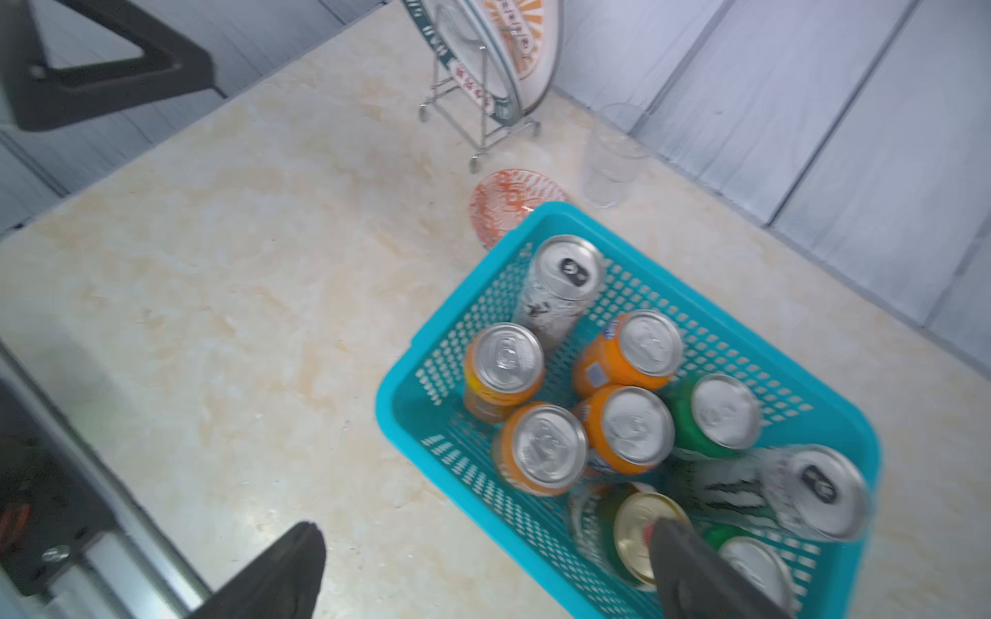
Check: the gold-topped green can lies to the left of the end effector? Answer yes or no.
no
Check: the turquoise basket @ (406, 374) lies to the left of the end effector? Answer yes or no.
yes
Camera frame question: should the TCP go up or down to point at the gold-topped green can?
down
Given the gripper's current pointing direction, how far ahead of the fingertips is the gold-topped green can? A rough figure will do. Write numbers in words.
four inches
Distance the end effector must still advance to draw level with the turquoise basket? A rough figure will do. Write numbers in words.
six inches
